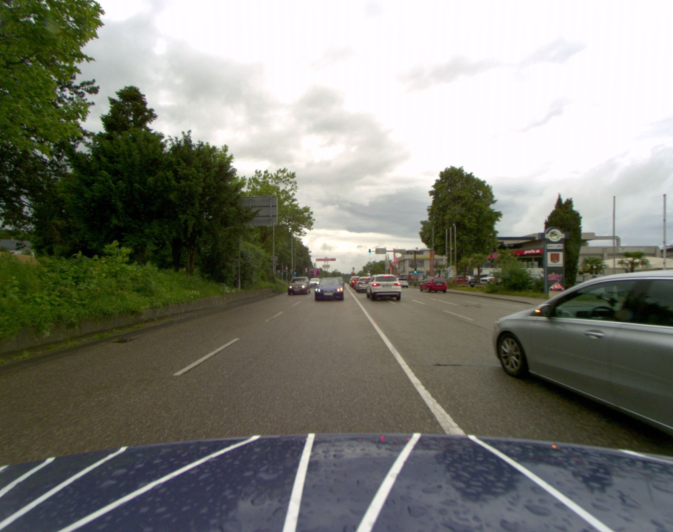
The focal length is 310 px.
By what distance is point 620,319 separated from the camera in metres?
3.36

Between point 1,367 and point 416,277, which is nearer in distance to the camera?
point 1,367

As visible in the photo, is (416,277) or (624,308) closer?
(624,308)

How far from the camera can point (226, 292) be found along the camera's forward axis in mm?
17051

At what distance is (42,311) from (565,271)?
27.8 m

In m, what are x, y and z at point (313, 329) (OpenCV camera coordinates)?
(-0.76, 2.00, 9.73)

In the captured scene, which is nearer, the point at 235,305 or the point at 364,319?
the point at 364,319

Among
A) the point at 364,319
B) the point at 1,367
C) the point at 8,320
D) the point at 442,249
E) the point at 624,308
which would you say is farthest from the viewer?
the point at 442,249

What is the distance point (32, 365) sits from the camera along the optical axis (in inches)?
219

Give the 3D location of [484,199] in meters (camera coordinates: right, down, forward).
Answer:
(21.36, -9.66, 47.93)

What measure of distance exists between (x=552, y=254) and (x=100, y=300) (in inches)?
1034

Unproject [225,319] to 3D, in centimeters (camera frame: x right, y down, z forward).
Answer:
(-452, 216, 1221)

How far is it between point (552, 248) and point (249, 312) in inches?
838

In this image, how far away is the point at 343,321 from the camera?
1119 centimetres

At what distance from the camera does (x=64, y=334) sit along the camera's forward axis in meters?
6.75

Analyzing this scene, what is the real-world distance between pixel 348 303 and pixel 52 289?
1376 cm

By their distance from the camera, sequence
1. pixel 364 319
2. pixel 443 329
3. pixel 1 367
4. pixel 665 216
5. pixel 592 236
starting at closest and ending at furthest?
1. pixel 1 367
2. pixel 443 329
3. pixel 364 319
4. pixel 665 216
5. pixel 592 236

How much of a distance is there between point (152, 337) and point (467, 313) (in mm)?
11865

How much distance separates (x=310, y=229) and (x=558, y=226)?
20.9 meters

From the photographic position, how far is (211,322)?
37.8 ft

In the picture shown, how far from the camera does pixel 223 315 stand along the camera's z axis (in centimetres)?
1343

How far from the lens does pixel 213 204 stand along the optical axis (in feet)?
52.1

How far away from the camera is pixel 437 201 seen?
50.9 metres
